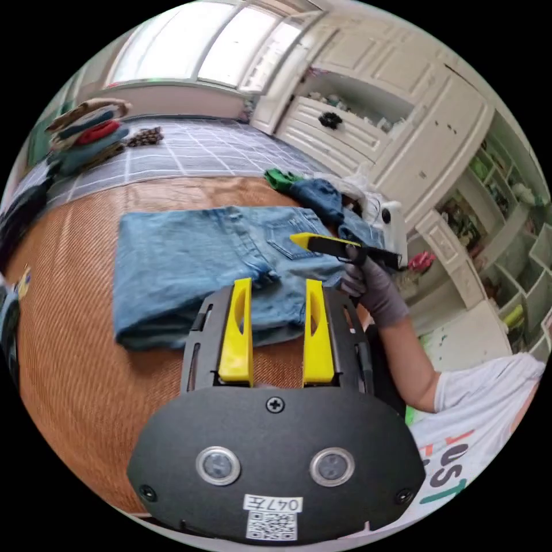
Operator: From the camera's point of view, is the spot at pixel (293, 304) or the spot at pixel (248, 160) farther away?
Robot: spot at pixel (248, 160)
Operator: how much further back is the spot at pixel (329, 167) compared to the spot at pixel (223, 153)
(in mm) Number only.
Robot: 510
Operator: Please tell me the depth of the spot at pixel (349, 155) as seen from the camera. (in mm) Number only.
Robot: 1029
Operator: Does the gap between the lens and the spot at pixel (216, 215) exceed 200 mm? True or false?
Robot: true
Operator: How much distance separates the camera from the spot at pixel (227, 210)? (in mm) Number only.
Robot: 369
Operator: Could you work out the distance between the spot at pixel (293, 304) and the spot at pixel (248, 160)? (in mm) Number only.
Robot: 853
